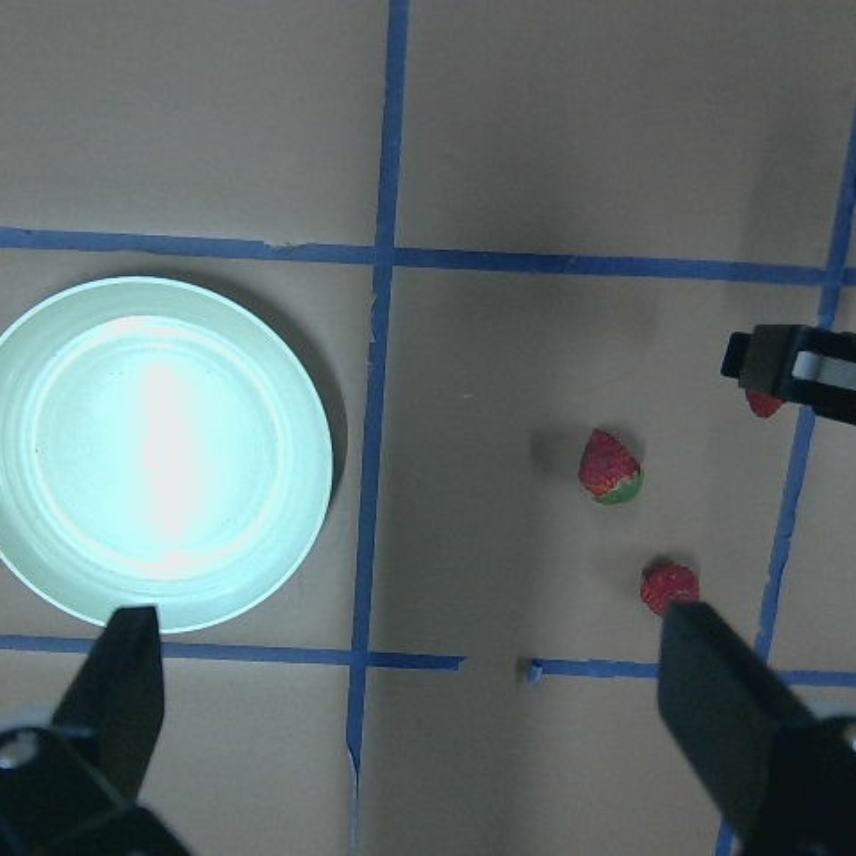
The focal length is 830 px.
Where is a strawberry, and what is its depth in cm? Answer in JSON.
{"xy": [610, 473], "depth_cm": 44.0}
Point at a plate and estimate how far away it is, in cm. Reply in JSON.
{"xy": [147, 444], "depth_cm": 46.1}
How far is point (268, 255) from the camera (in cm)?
44.0
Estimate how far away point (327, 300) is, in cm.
44.5
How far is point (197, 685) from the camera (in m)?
0.50
